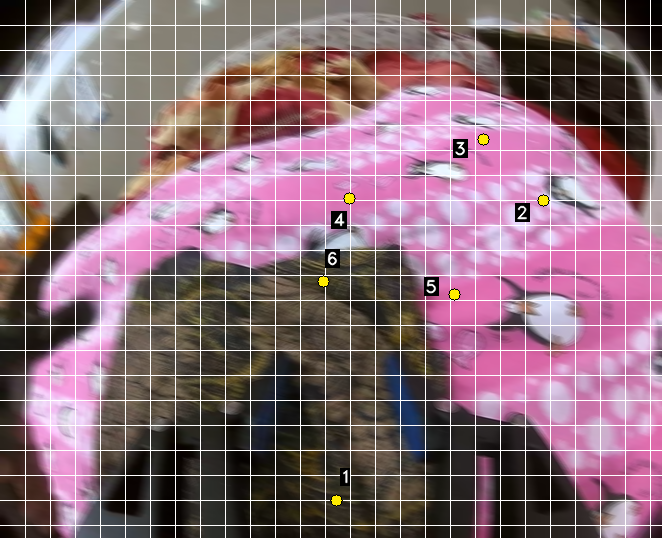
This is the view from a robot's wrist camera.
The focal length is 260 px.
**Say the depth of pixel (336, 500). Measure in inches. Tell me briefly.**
Roughly 3.0 inches from the viewpoint.

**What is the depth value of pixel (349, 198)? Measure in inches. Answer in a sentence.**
Pixel (349, 198) sits about 7.1 inches away.

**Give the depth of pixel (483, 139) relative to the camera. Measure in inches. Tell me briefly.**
Estimated at 6.7 inches.

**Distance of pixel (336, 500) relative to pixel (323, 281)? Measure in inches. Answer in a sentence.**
They're about 4.3 inches apart.

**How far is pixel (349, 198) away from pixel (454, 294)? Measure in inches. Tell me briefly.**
Looks like 4.0 inches.

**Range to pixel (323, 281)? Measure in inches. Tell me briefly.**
Close to 5.5 inches.

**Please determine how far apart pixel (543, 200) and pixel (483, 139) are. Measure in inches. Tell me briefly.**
About 3.5 inches, straight-line.

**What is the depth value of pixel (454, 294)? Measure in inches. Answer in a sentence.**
Its depth is about 5.2 inches.

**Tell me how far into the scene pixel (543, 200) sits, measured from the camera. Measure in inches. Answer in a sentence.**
The camera is 4.9 inches from pixel (543, 200).

